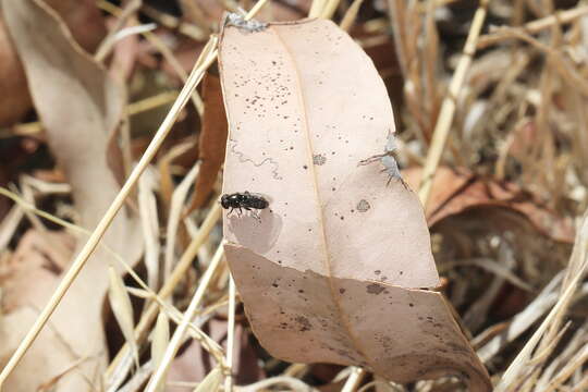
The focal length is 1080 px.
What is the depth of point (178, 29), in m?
0.220
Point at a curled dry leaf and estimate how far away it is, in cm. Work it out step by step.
Pixel: (487, 196)
Edge pixels: (404, 176), (572, 224)
Apparent size = √((572 − 404)² + (224 − 176)²) = 175 px
Physical size ≈ 2.9 cm
Depth = focal length × physical size / apparent size = 1080 × 2.9 / 175 = 17.9 cm
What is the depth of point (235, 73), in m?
0.146
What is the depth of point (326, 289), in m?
0.142
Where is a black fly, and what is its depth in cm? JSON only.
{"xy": [243, 201], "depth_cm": 14.0}
